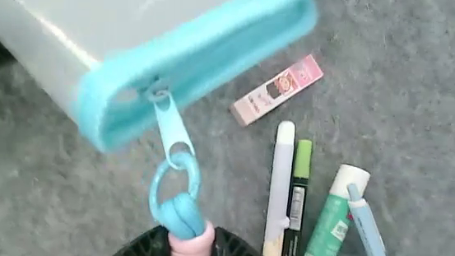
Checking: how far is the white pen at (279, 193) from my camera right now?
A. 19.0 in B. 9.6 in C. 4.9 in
B

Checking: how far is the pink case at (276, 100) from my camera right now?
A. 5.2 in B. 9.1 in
B

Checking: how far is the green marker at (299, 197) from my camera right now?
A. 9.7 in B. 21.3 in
A

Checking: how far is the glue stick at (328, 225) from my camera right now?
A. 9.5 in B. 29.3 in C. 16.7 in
A

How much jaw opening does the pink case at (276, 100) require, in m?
0.016 m

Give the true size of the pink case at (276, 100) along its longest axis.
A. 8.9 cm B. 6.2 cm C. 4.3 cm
B

